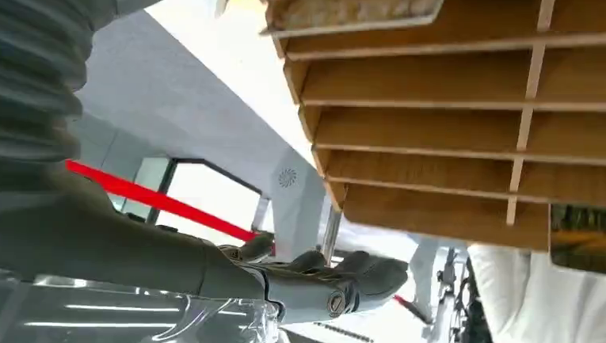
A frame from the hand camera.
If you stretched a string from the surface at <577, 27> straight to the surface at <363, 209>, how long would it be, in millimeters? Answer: Looks like 136 mm.
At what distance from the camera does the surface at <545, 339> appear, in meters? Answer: 0.700 m from the camera.
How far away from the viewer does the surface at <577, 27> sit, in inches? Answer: 4.0 in or so.
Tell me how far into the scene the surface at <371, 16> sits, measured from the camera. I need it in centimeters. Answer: Approximately 9.3 cm.
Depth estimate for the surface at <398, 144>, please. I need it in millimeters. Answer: It's roughly 163 mm from the lens.
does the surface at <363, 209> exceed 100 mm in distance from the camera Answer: yes
